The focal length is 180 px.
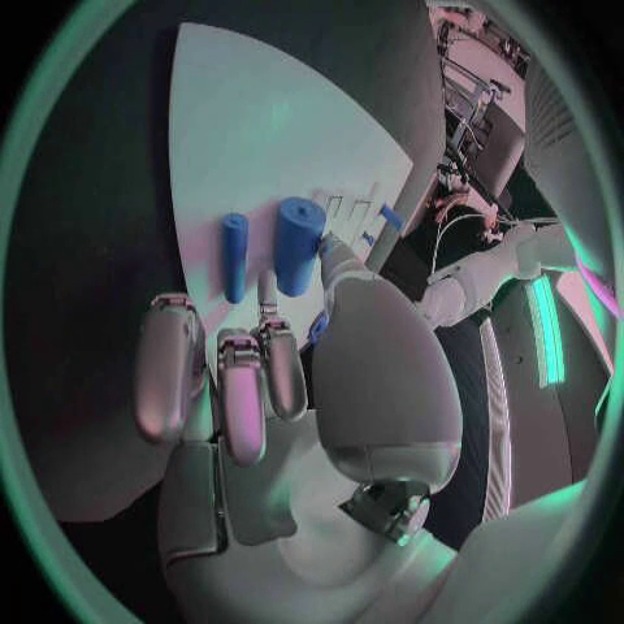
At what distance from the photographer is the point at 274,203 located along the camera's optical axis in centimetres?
11.3

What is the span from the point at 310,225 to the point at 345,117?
8.0 cm

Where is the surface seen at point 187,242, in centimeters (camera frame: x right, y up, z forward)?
(-6.5, 3.0, 8.0)

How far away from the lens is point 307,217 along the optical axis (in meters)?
0.117

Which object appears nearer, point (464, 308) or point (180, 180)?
point (180, 180)

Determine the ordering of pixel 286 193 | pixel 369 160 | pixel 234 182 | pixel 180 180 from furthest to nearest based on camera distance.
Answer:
1. pixel 369 160
2. pixel 286 193
3. pixel 234 182
4. pixel 180 180

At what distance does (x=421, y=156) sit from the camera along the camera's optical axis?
287 mm

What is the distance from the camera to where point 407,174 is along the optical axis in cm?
28.1

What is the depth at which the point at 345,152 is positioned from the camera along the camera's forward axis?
129mm

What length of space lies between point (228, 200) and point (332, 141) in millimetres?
89

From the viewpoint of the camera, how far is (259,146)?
7.8 centimetres

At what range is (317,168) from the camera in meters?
0.120

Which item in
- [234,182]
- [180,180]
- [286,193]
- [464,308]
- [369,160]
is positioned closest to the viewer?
[180,180]

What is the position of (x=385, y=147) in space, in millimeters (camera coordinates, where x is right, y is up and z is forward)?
(96, 162, 167)

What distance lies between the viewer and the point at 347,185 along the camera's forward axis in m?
0.162

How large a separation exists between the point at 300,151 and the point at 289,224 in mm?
42

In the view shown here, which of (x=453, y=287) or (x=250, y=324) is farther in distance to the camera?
(x=453, y=287)

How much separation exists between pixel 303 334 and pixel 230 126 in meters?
0.327

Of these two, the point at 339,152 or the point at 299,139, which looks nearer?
the point at 299,139

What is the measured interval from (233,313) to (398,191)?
348 millimetres

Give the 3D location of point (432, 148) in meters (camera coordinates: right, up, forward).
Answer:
(0.328, 0.341, 0.312)

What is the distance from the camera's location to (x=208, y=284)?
0.108 m
